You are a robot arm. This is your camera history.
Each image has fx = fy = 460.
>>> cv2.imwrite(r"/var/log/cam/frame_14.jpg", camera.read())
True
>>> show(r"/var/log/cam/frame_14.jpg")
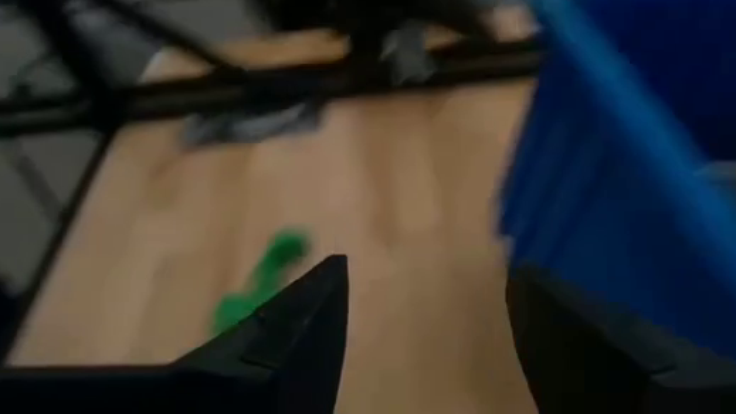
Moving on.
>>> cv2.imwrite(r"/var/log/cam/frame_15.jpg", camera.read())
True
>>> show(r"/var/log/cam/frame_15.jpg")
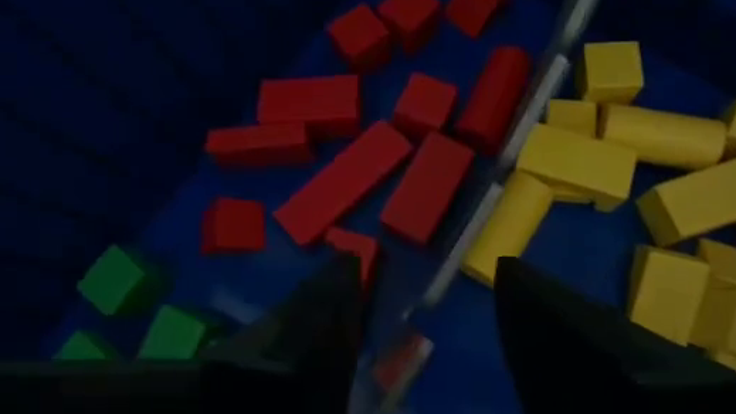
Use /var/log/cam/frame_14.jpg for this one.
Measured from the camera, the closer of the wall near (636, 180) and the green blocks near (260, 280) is the wall.
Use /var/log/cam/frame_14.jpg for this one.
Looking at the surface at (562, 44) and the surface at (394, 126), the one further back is the surface at (394, 126).
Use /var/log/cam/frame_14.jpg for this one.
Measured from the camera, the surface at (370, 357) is 40.2 centimetres away.
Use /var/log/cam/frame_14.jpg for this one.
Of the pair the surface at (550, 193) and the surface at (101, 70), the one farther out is the surface at (101, 70).
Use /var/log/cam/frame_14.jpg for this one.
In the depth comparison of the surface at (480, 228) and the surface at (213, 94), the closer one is the surface at (480, 228).
